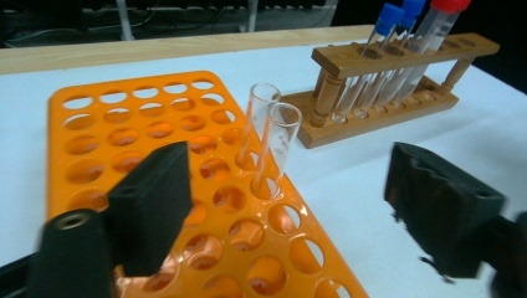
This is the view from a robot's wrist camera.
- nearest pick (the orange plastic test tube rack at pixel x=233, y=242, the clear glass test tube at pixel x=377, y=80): The orange plastic test tube rack
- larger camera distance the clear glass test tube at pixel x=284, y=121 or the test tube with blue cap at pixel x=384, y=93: The test tube with blue cap
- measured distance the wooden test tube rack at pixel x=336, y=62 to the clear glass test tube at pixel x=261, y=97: 3.7 in
